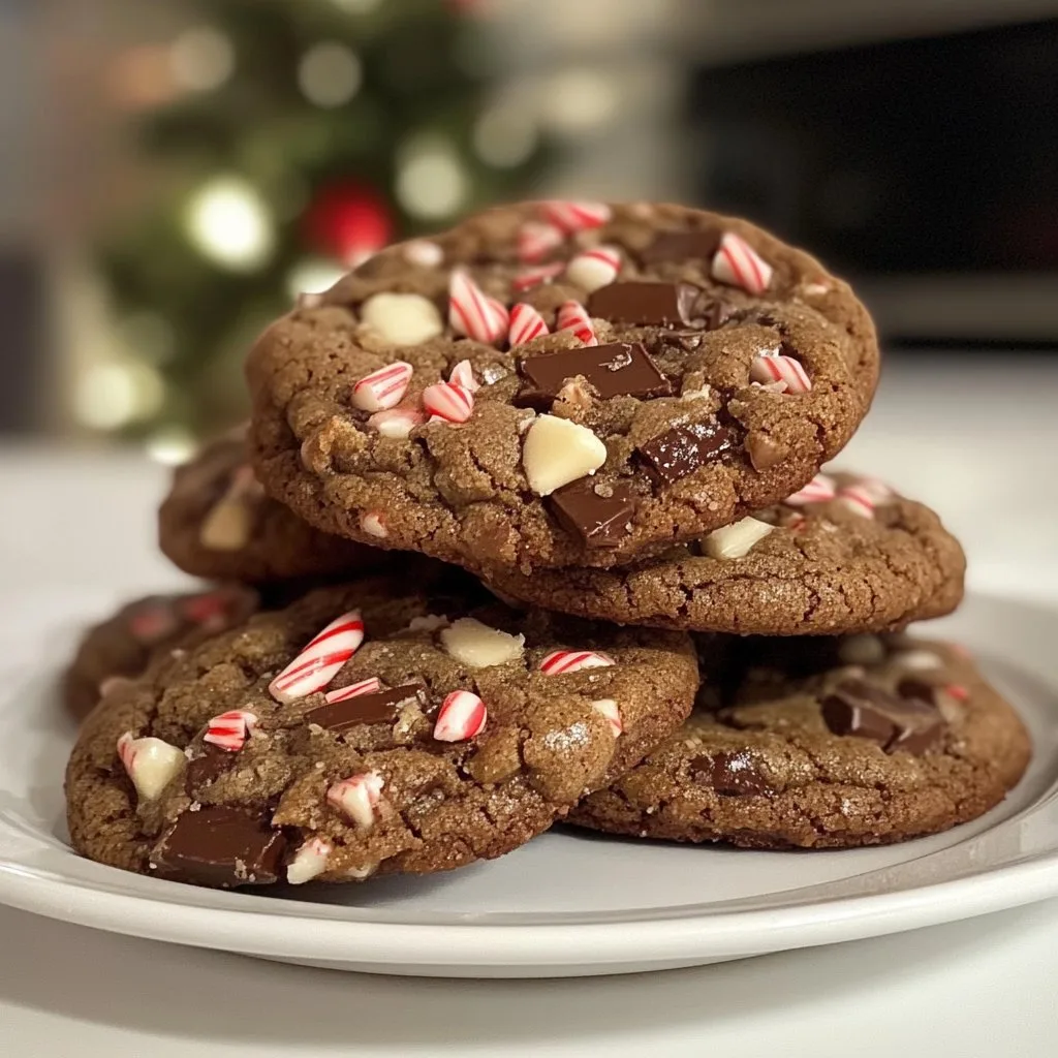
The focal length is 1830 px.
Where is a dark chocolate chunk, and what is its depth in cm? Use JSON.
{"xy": [596, 369], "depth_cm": 25.0}
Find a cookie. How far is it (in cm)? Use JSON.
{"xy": [367, 736], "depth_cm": 23.6}
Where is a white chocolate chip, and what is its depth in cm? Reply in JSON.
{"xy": [559, 453], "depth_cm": 23.9}
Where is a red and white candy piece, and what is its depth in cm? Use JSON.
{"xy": [319, 659], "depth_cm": 25.1}
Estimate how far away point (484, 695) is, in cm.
24.0
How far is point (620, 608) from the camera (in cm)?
24.3
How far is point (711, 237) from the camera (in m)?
0.28
